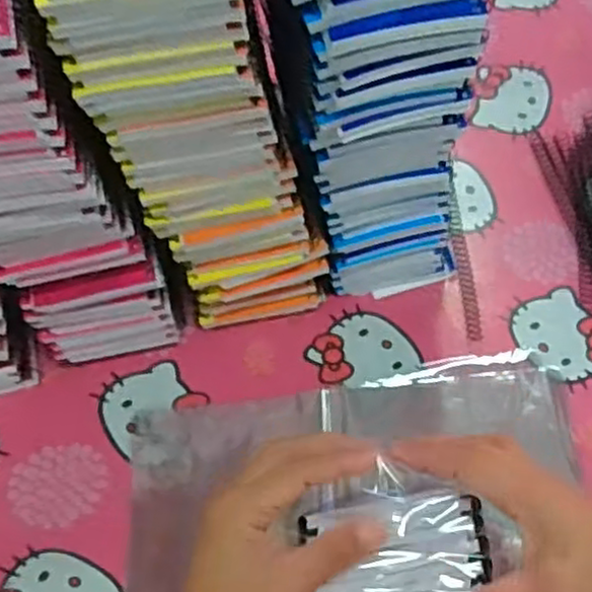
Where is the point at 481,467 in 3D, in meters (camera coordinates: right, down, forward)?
(0.091, 0.084, 0.331)

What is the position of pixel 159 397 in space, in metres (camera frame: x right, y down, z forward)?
(-0.100, 0.080, 0.561)

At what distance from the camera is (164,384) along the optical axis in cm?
56.6

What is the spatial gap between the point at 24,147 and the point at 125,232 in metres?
0.088

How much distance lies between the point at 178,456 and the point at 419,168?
0.873 ft

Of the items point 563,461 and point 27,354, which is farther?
point 27,354

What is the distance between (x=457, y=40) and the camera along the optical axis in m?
0.390

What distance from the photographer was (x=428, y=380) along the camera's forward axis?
0.526 meters

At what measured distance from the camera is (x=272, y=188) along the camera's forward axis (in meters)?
0.476

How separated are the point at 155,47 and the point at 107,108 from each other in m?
0.045

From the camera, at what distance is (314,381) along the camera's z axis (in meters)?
0.548

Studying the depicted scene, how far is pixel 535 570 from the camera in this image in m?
0.296

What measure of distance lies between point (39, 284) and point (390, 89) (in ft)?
0.855

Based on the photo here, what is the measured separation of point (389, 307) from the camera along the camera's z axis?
1.890 ft

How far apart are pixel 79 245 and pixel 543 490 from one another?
32.3 centimetres

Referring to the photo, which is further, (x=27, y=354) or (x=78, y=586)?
(x=27, y=354)

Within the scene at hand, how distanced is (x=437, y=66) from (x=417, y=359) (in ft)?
0.730

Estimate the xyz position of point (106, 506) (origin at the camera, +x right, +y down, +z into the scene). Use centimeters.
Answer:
(-13.2, 15.3, 52.2)

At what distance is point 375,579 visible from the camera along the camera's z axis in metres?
0.344

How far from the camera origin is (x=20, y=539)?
20.33 inches
